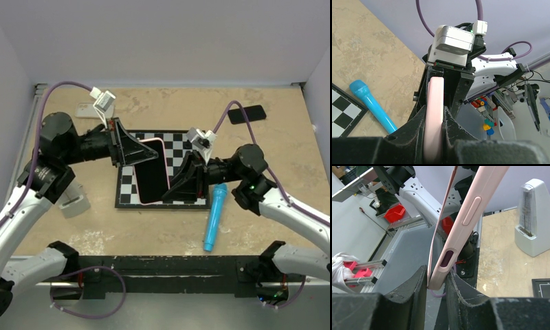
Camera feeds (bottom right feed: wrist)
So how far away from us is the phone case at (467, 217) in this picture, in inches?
3.1 inches

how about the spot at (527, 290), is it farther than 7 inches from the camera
yes

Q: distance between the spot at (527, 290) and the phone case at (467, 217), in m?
0.392 metres

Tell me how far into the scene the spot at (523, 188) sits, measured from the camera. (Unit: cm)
35.9 centimetres

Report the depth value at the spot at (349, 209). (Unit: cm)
252.9 centimetres

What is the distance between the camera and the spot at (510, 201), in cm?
66.8 centimetres

